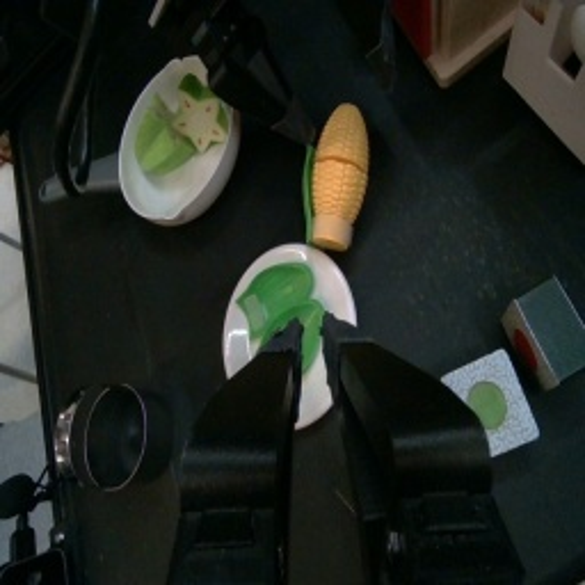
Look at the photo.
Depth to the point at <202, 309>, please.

27.6 cm

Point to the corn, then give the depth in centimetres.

<339, 177>, 22.7 cm

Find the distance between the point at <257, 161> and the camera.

29.1 cm

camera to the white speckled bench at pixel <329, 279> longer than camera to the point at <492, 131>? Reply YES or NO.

I can't see the white speckled bench here.

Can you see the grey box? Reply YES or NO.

YES

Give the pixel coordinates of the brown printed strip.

The camera can't see the brown printed strip from here.

